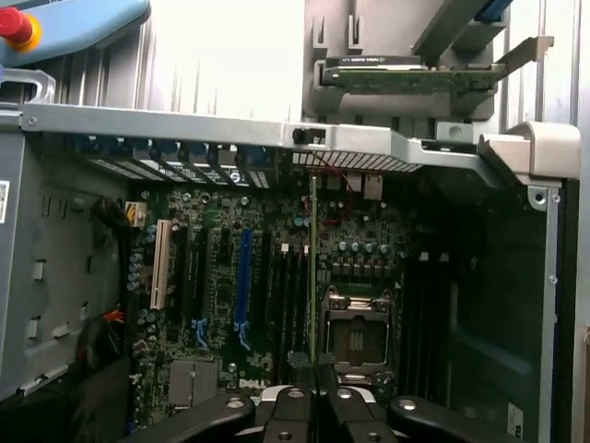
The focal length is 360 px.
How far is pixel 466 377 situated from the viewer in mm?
323

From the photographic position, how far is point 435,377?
14.14 inches

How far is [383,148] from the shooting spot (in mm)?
220

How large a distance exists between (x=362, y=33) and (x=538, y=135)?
0.740 feet

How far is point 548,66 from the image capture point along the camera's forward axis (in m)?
0.403

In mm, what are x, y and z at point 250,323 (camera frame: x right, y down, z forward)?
(-44, 97, 360)

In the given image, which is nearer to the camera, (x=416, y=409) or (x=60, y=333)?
(x=416, y=409)

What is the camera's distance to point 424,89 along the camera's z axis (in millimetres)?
357

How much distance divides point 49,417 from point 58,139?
0.184 m

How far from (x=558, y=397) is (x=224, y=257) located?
28.1 centimetres

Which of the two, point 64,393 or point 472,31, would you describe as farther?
point 472,31

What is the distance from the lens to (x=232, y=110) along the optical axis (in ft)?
1.266

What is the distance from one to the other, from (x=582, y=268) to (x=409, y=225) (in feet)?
0.537

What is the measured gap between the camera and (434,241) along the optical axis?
36.7cm

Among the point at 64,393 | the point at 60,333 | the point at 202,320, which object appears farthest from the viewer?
the point at 202,320

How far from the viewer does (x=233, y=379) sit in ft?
1.173

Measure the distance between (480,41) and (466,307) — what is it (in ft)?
0.911

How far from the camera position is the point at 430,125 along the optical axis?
1.292ft

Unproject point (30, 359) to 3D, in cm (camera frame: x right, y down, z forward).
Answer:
(-17.6, 8.9, 24.0)

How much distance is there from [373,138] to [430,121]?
0.209 metres

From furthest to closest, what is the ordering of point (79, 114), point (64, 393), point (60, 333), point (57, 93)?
point (57, 93) > point (60, 333) > point (64, 393) > point (79, 114)

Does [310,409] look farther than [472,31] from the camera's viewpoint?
No

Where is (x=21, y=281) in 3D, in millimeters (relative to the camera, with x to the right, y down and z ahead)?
(-172, 35, 227)
